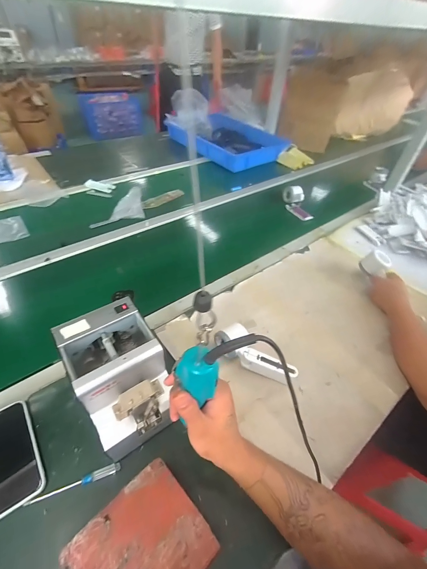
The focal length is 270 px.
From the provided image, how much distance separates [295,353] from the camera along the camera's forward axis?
1.840 feet

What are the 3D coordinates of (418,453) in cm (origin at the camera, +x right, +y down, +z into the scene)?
(49.3, 40.6, 63.7)

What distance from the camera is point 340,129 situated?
1.693m

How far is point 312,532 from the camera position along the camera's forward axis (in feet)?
1.059

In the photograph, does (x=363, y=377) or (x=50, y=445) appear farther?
(x=363, y=377)

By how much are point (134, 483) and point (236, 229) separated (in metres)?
1.773

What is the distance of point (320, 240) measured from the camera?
2.773 feet

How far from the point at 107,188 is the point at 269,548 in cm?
108.3

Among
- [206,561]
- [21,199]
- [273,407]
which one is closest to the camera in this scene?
[206,561]

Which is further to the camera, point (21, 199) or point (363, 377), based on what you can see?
point (21, 199)

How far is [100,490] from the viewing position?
384 millimetres

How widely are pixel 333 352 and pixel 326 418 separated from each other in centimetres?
14.0

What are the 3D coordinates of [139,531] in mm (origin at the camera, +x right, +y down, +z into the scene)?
(-92, 304, 327)

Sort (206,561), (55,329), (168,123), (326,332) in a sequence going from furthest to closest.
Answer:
1. (168,123)
2. (326,332)
3. (55,329)
4. (206,561)

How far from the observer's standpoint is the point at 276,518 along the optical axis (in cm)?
33.5

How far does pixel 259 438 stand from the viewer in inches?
17.85

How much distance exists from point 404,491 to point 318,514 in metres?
0.897

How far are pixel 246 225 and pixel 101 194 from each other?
1133 millimetres

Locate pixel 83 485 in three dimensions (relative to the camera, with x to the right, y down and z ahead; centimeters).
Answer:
(-18.6, 28.8, 38.0)

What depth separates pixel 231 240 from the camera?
2.045 m

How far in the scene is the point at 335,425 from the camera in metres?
0.474

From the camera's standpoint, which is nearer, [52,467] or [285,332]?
[52,467]

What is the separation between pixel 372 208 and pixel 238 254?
1.153m
